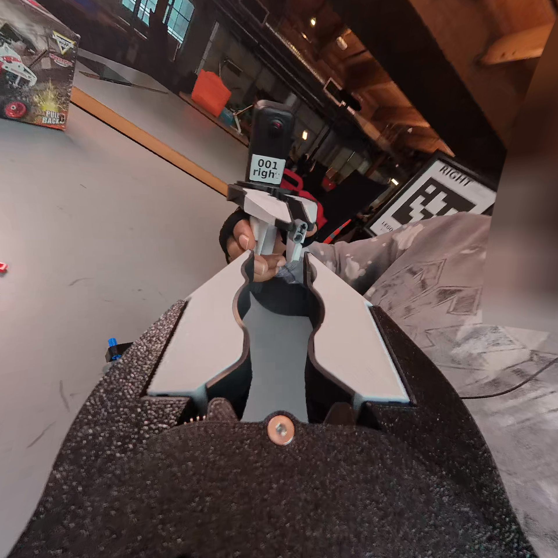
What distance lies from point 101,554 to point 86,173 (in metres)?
0.466

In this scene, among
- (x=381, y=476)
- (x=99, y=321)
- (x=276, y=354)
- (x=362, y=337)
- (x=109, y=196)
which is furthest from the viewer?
(x=109, y=196)

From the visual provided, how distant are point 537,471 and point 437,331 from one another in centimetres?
12.4

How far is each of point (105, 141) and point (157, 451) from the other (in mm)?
617

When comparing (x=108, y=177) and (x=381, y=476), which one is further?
(x=108, y=177)

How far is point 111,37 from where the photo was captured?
2799 millimetres

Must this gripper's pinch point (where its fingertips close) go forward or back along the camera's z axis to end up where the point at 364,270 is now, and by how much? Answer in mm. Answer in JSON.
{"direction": "forward", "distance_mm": 278}

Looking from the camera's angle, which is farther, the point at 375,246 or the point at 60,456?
the point at 375,246

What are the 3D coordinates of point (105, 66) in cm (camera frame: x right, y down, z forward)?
(-61.2, -75.2, 82.8)

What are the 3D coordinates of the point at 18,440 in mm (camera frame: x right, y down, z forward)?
(-148, 92, 133)

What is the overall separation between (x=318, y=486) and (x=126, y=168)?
1.813ft

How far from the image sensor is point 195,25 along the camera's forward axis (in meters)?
4.058

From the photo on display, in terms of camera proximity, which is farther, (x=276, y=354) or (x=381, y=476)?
(x=276, y=354)

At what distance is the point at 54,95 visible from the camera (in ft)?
1.178

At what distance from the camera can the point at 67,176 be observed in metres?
0.325

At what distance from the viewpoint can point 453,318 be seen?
26.0 centimetres

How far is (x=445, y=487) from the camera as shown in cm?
4.4

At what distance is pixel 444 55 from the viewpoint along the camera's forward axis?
9.740ft

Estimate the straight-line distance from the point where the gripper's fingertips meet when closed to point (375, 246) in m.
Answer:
0.335

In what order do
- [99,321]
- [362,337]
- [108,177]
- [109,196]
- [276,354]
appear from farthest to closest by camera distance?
1. [108,177]
2. [109,196]
3. [276,354]
4. [99,321]
5. [362,337]

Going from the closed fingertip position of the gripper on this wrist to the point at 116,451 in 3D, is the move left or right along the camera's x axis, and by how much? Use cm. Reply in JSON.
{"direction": "left", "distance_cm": 3.5}

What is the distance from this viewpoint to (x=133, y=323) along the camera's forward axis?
0.226 meters

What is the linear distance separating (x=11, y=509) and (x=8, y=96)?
0.478 meters

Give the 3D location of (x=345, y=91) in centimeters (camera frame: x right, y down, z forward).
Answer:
(102.0, -287.1, 359.4)

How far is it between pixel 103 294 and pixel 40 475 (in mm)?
143

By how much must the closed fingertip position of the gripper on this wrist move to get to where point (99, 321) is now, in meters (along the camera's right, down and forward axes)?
(-0.160, 0.052, 0.055)

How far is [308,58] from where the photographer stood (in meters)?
4.834
